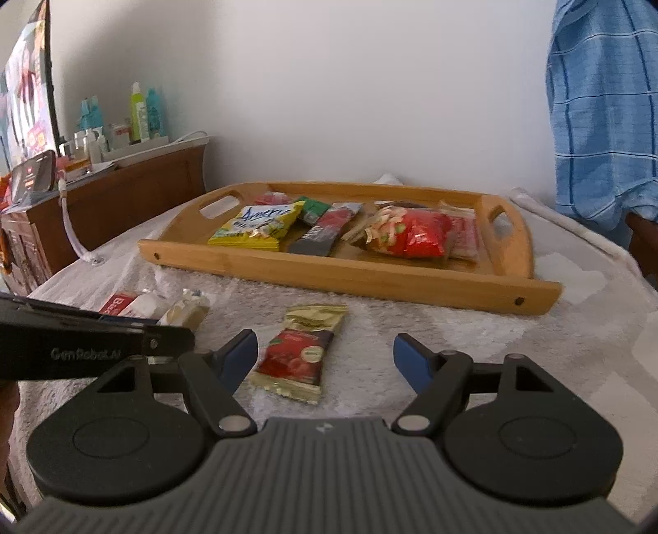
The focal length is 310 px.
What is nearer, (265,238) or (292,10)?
(265,238)

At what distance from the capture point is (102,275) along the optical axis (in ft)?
0.979

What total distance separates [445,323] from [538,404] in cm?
13.6

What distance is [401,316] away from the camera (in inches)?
7.78

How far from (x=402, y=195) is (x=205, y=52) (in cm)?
67.8

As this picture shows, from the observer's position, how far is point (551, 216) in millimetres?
378

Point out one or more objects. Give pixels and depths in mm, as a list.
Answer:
- red-and-gold snack packet [300, 353]: 164 mm

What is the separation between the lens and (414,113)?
0.557 metres

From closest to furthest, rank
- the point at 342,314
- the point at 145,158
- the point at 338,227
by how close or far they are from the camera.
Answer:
1. the point at 342,314
2. the point at 338,227
3. the point at 145,158

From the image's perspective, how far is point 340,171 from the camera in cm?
67.3

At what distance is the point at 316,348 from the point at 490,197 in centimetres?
30.6

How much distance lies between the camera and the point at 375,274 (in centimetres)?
20.6

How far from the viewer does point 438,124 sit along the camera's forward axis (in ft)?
1.796

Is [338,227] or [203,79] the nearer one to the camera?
[338,227]

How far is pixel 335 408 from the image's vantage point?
14.2 centimetres

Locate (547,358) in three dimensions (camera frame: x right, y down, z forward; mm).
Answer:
(136, 57, 146)

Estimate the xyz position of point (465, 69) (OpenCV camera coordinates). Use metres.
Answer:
(0.273, -0.386, 0.467)

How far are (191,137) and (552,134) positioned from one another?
0.870m
